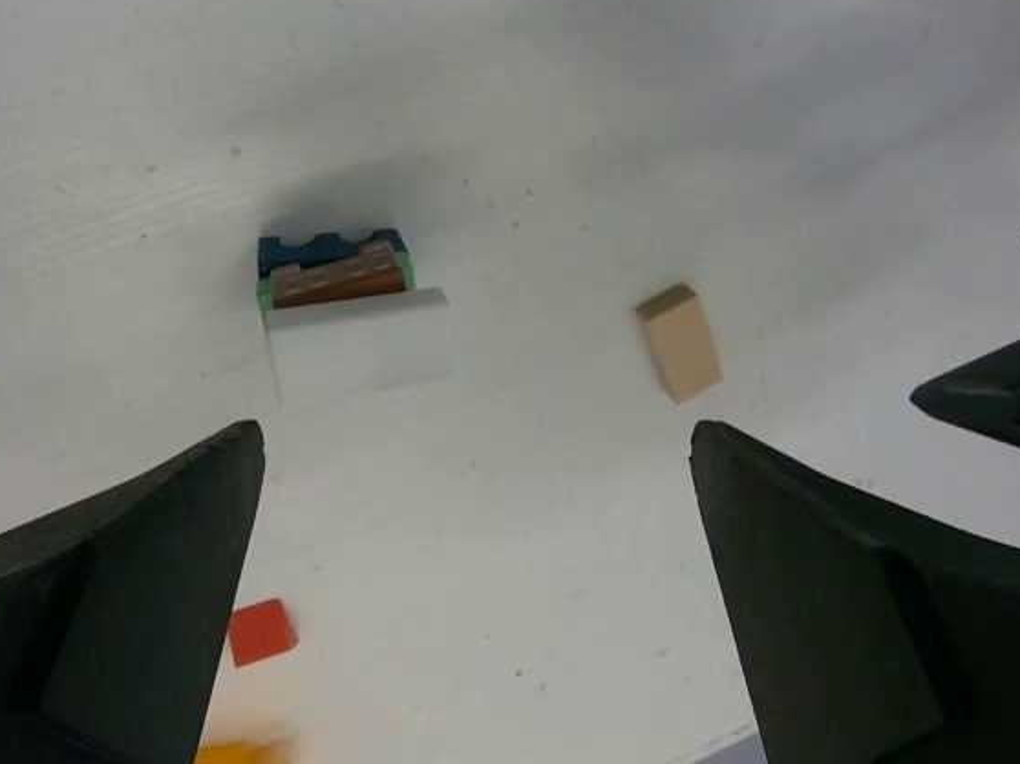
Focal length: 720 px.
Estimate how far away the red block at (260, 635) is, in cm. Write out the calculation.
Actual size ≈ 2.8 cm
Edges: (251, 605), (267, 656)
Apparent size = sqrt((267 - 251)^2 + (656 - 605)^2) = 53 px
Distance = focal length * actual size / apparent size = 720 * 2.8 / 53 = 38.0 cm
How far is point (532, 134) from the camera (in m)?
0.314
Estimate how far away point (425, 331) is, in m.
0.238
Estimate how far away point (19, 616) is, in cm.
7.0
